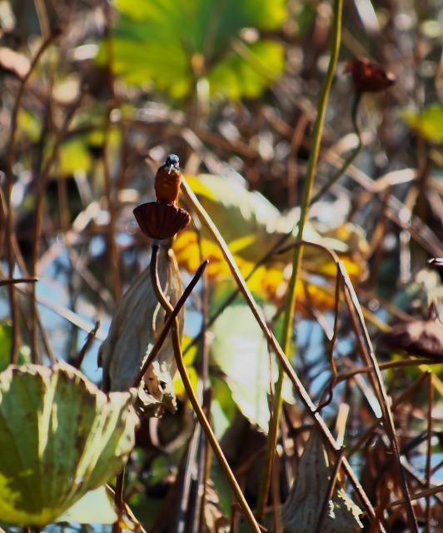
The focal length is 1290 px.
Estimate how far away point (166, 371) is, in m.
2.528
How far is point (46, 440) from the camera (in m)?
2.165
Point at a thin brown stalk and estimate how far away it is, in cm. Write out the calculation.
Position in the image: (274, 344)
Edges: (184, 179), (381, 529)
Size in the image = sqrt((381 - 184)^2 + (529 - 179)^2) = 402 px
True size ≈ 79.0 cm
Distance from the camera = focal length * true size / size in the image = 1290 * 79.0 / 402 = 253.5 cm
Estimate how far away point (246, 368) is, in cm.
338.1
